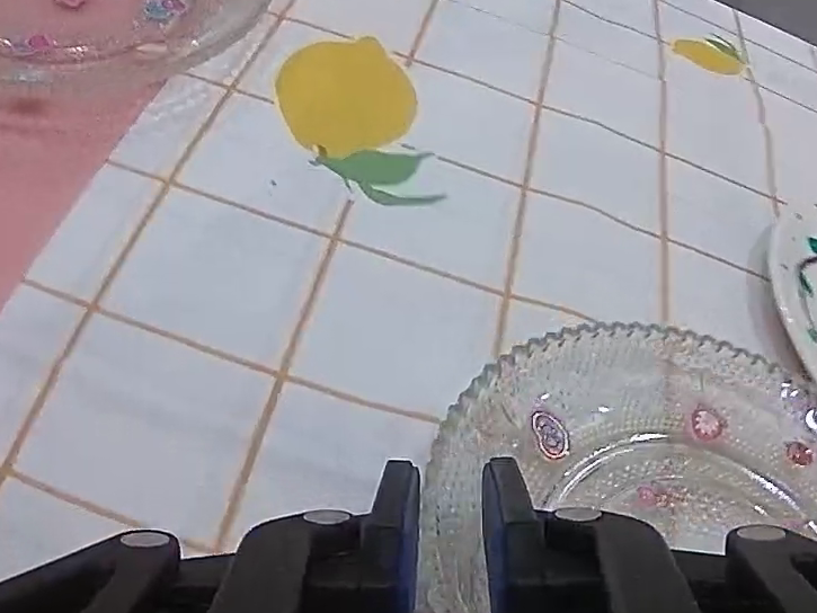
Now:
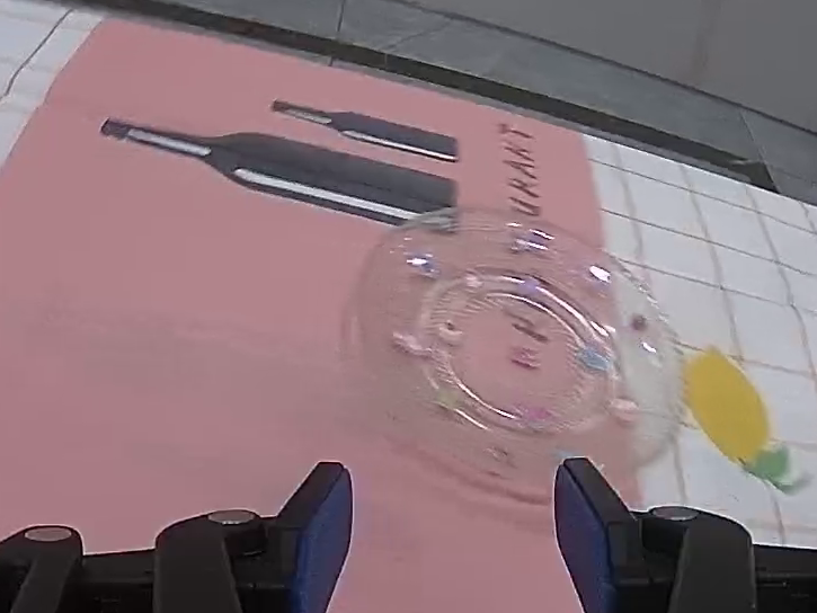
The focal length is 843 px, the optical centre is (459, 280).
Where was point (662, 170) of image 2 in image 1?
out of view
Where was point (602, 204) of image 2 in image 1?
out of view
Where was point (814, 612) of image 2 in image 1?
on the gripper
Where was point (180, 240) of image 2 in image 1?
out of view
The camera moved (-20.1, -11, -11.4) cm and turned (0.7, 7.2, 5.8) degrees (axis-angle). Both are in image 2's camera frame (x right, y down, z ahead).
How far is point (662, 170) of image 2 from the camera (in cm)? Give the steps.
In image 1: out of view, so can't triangulate
Estimated depth ≈ 50.3 cm
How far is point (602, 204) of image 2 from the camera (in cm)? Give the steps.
In image 1: out of view, so can't triangulate
Estimated depth ≈ 45.1 cm
